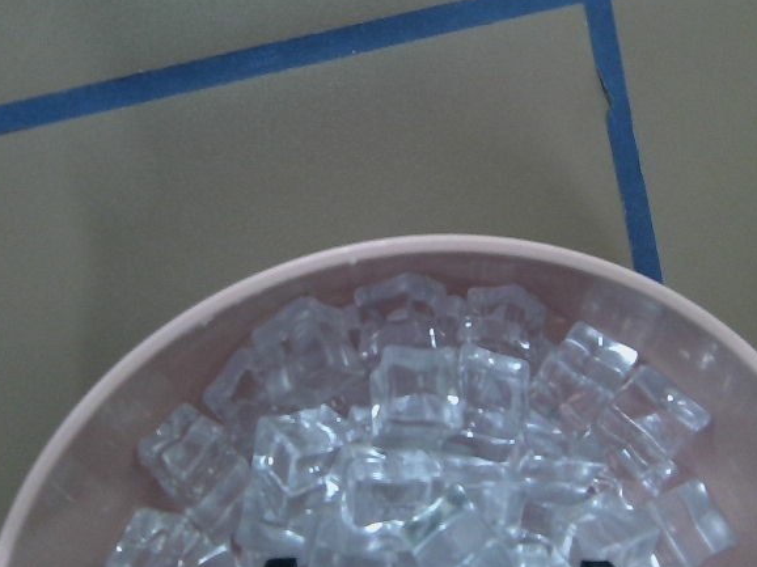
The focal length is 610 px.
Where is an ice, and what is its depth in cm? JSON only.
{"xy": [414, 386], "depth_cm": 16.6}
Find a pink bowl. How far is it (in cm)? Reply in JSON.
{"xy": [83, 489], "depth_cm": 14.4}
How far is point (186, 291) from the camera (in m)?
0.219
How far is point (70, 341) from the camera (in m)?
0.218
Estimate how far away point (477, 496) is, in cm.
16.6
